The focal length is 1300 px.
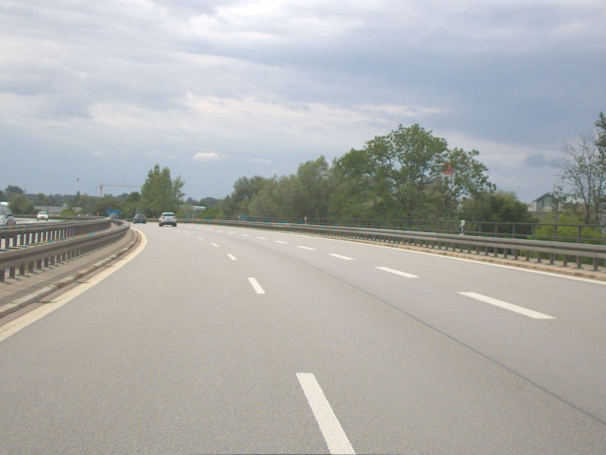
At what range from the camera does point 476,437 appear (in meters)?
8.90

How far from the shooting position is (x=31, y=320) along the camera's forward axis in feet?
58.1

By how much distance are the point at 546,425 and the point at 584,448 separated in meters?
1.00

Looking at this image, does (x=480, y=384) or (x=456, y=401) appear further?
(x=480, y=384)

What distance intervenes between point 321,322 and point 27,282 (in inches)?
317

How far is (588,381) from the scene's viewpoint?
1187cm

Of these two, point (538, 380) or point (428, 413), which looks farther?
point (538, 380)

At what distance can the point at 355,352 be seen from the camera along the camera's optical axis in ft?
46.3

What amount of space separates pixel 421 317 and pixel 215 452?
10.7 meters

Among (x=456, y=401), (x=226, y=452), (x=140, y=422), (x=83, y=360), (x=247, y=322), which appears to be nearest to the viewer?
(x=226, y=452)

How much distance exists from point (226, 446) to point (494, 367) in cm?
493

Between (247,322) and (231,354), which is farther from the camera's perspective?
(247,322)

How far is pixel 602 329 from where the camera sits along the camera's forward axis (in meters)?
17.0

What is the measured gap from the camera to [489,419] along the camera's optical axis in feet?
31.7

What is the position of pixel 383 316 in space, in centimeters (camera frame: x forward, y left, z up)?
(1908, -118, -129)

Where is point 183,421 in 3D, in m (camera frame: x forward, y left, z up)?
(9.36, 0.87, -1.39)

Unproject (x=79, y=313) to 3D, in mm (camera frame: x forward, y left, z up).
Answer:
(18771, 3237, -1242)

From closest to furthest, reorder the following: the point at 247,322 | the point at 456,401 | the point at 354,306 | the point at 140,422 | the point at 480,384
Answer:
the point at 140,422
the point at 456,401
the point at 480,384
the point at 247,322
the point at 354,306

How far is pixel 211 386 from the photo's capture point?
37.2 feet

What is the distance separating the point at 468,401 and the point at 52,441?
11.8ft

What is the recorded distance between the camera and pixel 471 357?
45.3ft

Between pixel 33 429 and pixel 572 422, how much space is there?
389 centimetres

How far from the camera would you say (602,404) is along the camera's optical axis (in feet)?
34.4
